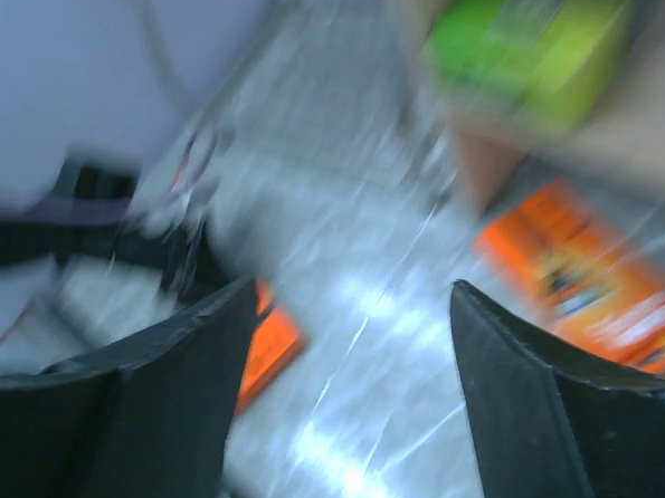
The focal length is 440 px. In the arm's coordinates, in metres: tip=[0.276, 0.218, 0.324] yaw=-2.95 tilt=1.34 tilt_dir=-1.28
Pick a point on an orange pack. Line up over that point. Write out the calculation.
Orange pack: at (599, 297)
Spot straight below the gripper: (487, 390)
Offset right in the image ~ 0.110 m
Offset up in the image ~ 0.073 m
Image right, in the arm's axes = (cos(yaw), sin(yaw)) = (cos(-2.95), sin(-2.95)) = (-0.982, -0.190)
Image up, in the arm's axes = (-sin(yaw), cos(yaw)) = (0.190, -0.982)
Move = offset right * image right + offset up * image up = 0.110 * (-0.982, -0.190) + 0.073 * (0.190, -0.982) = (-0.094, -0.093) m
New position = tip + move = (0.276, 0.218) + (-0.094, -0.093) = (0.182, 0.125) m
Distance to move = sqrt((-0.094)**2 + (-0.093)**2) = 0.132 m
Already lined up (within 0.02 m)? 0.132 >= 0.02, so no
